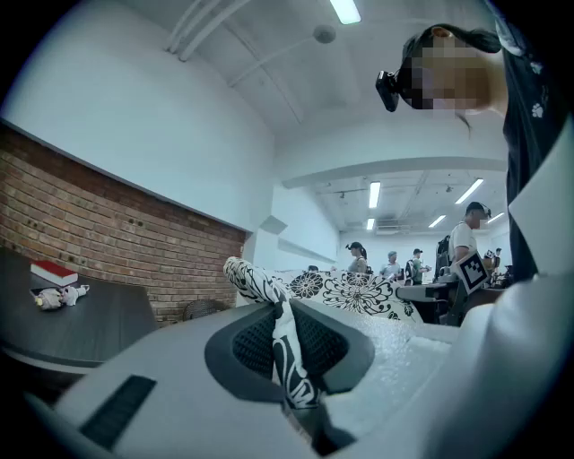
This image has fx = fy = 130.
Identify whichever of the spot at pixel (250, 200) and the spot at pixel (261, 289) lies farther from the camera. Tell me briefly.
The spot at pixel (250, 200) is the more distant one.
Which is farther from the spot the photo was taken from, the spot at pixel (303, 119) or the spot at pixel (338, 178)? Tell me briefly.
the spot at pixel (303, 119)
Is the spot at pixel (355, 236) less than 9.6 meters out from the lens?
Yes.
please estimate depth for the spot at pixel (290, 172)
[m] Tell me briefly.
Around 1.72 meters.
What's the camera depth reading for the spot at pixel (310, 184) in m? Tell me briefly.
It's roughly 1.75 meters from the lens.
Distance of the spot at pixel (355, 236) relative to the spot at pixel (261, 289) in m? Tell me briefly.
Estimated: 6.46 meters.
